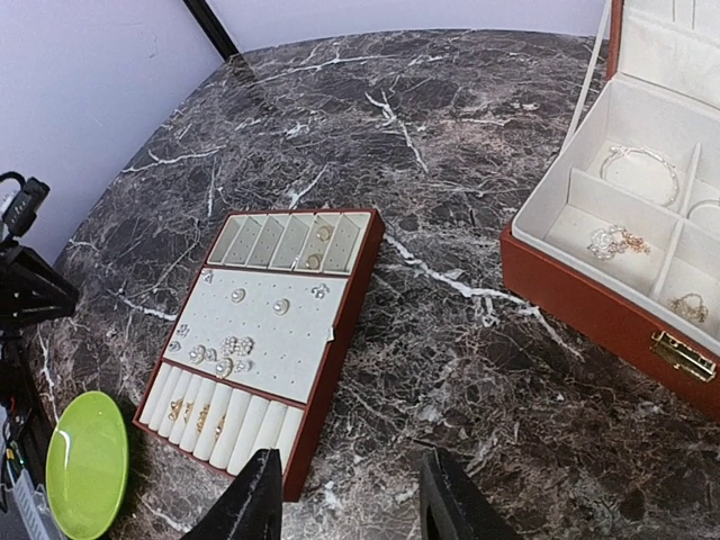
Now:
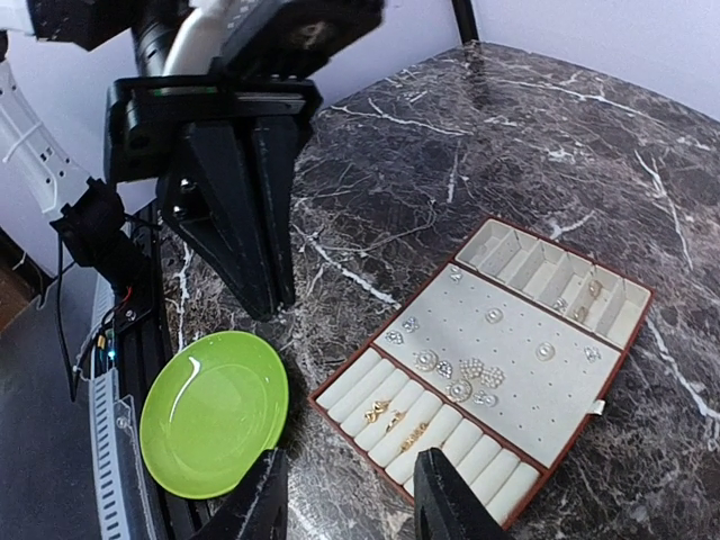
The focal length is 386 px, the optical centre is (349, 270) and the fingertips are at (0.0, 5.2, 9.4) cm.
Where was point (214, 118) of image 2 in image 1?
out of view
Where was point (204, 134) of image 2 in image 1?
out of view
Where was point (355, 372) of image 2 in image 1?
[158, 386]
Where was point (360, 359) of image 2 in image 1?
[158, 374]
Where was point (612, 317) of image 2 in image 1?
[346, 251]
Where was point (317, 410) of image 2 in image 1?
[143, 427]
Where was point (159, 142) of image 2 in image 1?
out of view
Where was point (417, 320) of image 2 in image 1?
[187, 325]
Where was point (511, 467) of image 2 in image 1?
[281, 414]
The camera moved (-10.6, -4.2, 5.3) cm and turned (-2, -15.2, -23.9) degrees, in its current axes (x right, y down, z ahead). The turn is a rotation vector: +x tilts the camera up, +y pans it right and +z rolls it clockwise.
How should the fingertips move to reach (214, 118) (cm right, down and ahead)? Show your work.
In image 1: out of view, so can't triangulate
Estimated depth ≈ 13.5 cm
Right of the camera ≈ -5.2 cm
Down from the camera ≈ -5.9 cm
Offset = (right, down, depth) - fingertips = (-5.2, -5.9, 13.5) - (0.0, 5.2, 9.4) = (-5.2, -11.1, 4.1) cm
Between the fingers? no
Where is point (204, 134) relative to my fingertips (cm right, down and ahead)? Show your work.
In image 1: out of view, so can't triangulate
Estimated depth ≈ 13.1 cm
Right of the camera ≈ -5.4 cm
Down from the camera ≈ -5.1 cm
Offset = (right, down, depth) - fingertips = (-5.4, -5.1, 13.1) - (0.0, 5.2, 9.4) = (-5.4, -10.3, 3.7) cm
Between the fingers? no
